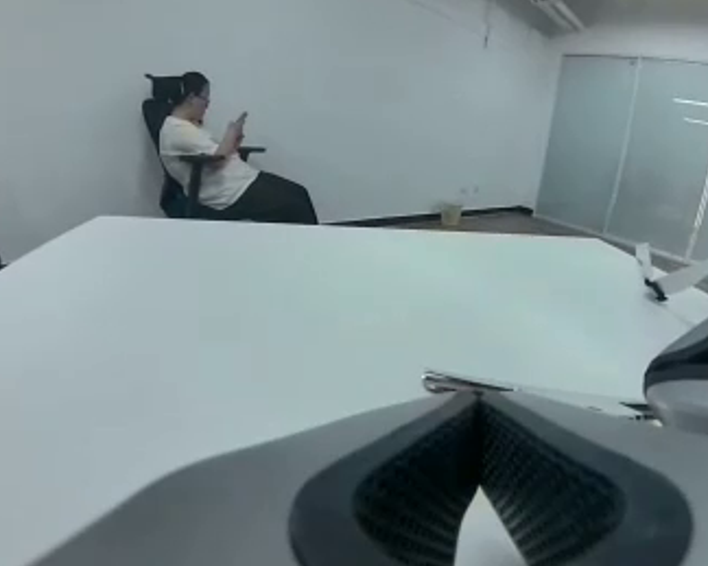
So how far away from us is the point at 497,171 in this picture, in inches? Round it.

The point at 497,171 sits about 141 in away.

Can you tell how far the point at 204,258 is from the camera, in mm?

Estimated at 407 mm.

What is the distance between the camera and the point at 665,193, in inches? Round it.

Estimated at 96 in.

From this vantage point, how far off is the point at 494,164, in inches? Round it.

The camera is 138 in from the point at 494,164.

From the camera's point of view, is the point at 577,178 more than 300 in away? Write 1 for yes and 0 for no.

0

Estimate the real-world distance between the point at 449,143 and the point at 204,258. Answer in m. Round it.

Looks like 3.20 m.

